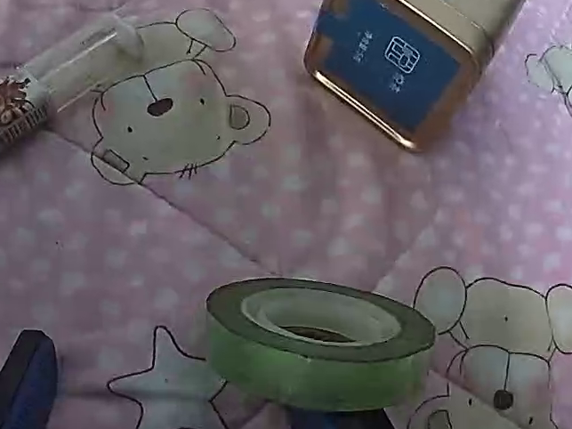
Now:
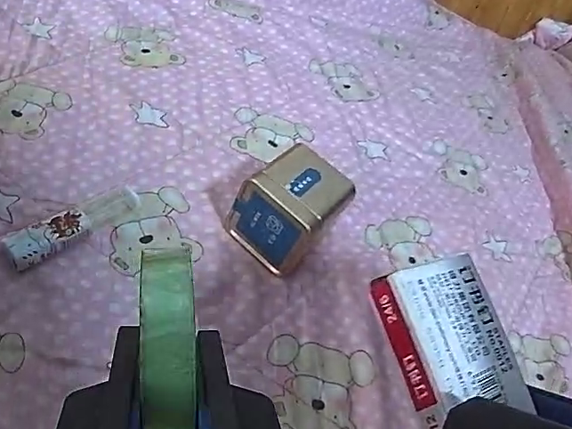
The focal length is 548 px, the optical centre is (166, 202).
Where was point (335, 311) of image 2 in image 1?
[512, 211]
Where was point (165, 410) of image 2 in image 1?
moved
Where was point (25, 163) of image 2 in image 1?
out of view
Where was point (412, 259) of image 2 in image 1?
out of view
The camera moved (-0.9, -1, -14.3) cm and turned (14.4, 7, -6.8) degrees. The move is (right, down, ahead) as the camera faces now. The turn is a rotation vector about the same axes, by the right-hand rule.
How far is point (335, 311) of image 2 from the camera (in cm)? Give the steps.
Same point in image 1: (512, 211)
Lens distortion: too large to triangulate
Depth by eye ≈ 29.3 cm
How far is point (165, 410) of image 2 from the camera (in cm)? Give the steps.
Same point in image 1: it moved, so can't triangulate
Depth by eye ≈ 9.6 cm
